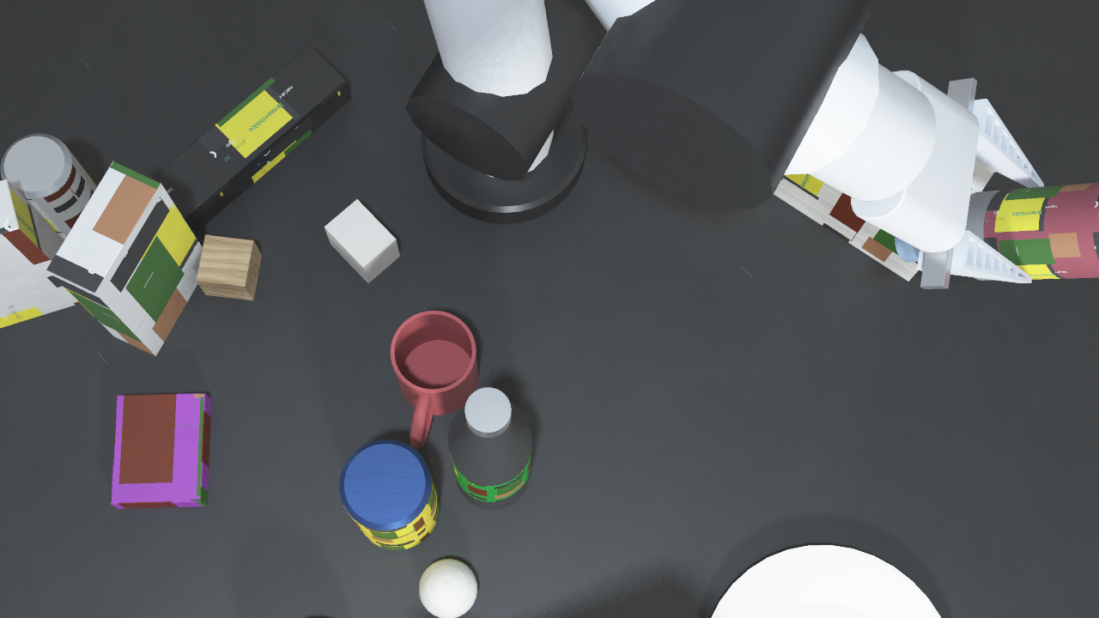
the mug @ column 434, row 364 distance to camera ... 1.140 meters
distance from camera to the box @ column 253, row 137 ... 1.155 meters
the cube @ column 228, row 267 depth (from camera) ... 1.122 meters
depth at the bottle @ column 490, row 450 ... 0.946 meters
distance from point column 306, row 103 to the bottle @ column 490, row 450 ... 0.384 meters
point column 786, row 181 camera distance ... 1.159 meters
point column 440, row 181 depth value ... 1.156 meters
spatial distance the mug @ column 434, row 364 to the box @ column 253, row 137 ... 0.242 meters
